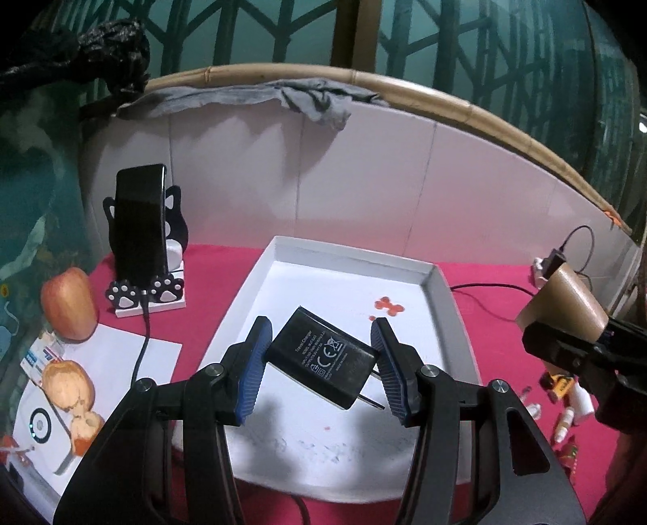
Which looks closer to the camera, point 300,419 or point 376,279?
point 300,419

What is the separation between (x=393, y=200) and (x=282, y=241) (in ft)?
0.602

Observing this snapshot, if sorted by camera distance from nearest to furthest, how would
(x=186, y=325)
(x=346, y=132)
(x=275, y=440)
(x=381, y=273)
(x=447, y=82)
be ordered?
(x=275, y=440), (x=186, y=325), (x=346, y=132), (x=381, y=273), (x=447, y=82)

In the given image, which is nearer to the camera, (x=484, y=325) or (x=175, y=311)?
(x=175, y=311)

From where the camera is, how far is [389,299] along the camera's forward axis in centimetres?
33.5

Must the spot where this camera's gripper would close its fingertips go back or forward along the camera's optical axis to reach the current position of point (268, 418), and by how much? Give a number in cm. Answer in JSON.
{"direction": "forward", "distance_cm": 5.2}

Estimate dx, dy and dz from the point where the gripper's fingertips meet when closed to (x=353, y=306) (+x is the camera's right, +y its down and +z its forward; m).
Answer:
(0.043, 0.019, 0.184)

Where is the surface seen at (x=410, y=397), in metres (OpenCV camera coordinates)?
(0.028, 0.041, 0.066)

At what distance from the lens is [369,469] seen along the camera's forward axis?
5.92 inches

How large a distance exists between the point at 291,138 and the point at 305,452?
35.8 centimetres

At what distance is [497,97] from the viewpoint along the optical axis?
1.467 ft

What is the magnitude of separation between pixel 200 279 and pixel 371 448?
293 millimetres

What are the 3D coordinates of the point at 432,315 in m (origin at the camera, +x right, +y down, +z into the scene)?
(0.156, 0.070, 0.316)

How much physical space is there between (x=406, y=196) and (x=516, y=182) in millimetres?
259

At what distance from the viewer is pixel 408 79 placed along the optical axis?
437mm

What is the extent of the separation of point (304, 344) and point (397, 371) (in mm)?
40

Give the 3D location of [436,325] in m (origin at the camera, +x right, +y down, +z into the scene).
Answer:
(0.154, 0.081, 0.299)

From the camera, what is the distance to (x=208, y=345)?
0.782 feet

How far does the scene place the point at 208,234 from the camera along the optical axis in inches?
14.70

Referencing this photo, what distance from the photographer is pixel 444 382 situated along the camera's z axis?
67 mm

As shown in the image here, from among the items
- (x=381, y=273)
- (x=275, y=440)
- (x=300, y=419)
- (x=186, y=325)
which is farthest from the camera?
(x=381, y=273)

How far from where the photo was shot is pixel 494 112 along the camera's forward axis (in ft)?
1.546

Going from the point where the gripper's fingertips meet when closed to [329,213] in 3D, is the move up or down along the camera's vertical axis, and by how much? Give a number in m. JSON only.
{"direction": "up", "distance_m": 0.113}

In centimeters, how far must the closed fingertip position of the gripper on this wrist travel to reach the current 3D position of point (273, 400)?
11.8

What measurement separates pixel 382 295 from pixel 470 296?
16.9cm

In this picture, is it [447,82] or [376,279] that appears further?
[447,82]

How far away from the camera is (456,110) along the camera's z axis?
1.034ft
